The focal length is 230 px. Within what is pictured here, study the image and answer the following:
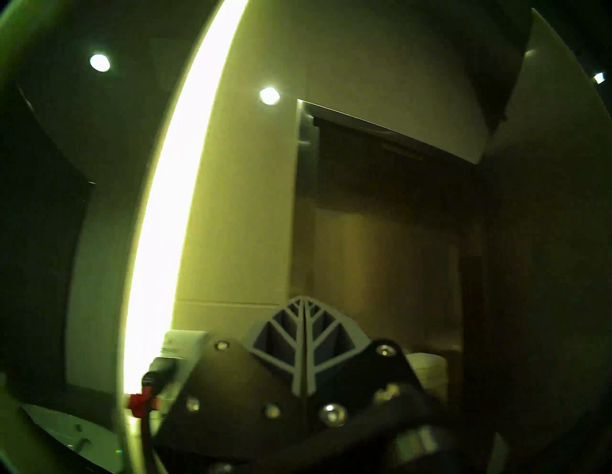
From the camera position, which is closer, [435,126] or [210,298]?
[210,298]

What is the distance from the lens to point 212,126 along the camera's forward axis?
29.0cm

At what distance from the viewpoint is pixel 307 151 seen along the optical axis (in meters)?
0.323

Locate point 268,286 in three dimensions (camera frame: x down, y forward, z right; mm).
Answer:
(56, 267, -42)

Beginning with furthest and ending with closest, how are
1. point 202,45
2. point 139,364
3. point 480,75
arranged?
point 480,75
point 202,45
point 139,364

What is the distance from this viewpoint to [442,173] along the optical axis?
0.438 metres

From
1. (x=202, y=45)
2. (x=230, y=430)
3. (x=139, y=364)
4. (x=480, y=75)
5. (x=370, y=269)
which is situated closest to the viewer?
(x=230, y=430)

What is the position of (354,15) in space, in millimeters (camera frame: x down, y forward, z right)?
(-545, 473, 120)

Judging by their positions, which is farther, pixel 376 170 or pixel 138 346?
pixel 376 170

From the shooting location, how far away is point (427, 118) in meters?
0.454

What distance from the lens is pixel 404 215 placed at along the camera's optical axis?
17.27 inches

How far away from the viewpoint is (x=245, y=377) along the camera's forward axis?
6.6 centimetres

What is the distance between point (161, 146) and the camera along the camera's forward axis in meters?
0.226

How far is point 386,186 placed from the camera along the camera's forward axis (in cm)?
43.3

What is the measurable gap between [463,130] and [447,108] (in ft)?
0.215

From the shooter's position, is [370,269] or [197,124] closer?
[197,124]

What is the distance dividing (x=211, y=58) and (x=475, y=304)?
23.99 inches

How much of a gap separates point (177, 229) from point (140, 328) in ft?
0.358

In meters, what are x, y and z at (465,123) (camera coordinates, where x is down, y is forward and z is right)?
(-0.284, 0.513, 0.396)

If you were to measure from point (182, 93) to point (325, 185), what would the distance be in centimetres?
25.5

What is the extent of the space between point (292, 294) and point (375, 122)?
328 mm

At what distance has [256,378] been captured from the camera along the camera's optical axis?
6.5cm

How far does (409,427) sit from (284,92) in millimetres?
404
